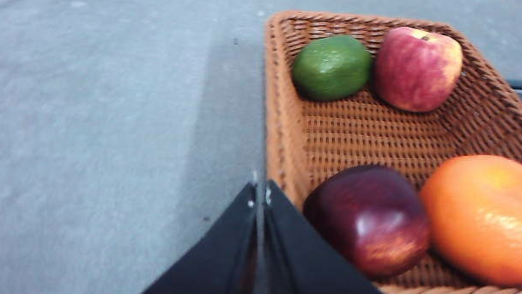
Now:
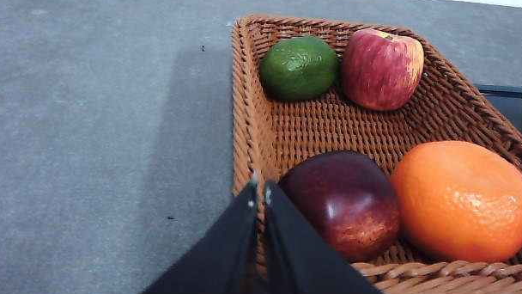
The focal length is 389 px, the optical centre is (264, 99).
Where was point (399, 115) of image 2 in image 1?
[434, 116]
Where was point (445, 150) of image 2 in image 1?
[479, 167]
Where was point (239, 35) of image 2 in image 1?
[272, 36]
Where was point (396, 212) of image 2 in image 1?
[426, 232]
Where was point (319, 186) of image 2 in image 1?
[350, 204]
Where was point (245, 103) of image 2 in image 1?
[278, 112]
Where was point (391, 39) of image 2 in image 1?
[428, 39]
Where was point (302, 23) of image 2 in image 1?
[335, 19]
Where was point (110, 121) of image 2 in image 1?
[149, 119]
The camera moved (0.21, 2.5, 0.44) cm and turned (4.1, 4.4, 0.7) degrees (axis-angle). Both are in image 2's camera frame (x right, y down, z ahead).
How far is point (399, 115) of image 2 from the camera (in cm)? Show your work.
In image 1: (434, 116)
Lens distortion: small
Corrected for the turn = (434, 116) rotated by (-4.1, -4.4, -0.7) degrees = (401, 141)
Disparity in y = 141 - 115 = 26 px
Pixels from centre = 141 - 99 = 42 px
Depth = (focal length * move down - pixels from centre * move ahead) / disparity = (389 * 2.5 - 42 * 0.44) / 26 = (972.5 - 18.48) / 26 = 954.02 / 26 = 36.7 cm
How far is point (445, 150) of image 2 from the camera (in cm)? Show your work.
In image 1: (479, 167)
Lens distortion: small
Corrected for the turn = (479, 167) rotated by (-4.1, -4.4, -0.7) degrees = (445, 190)
Disparity in y = 190 - 150 = 40 px
Pixels from centre = 190 - 99 = 91 px
Depth = (focal length * move down - pixels from centre * move ahead) / disparity = (389 * 2.5 - 91 * 0.44) / 40 = (972.5 - 40.04) / 40 = 932.46 / 40 = 23.3 cm
